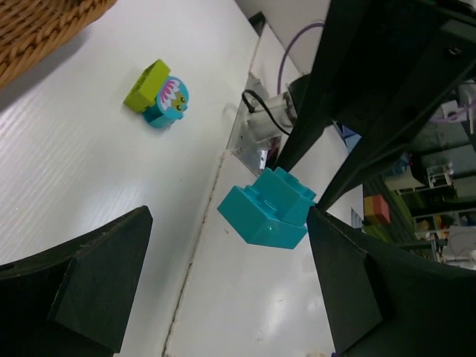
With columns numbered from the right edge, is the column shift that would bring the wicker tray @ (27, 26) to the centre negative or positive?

negative

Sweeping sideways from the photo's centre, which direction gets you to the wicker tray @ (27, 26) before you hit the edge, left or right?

left

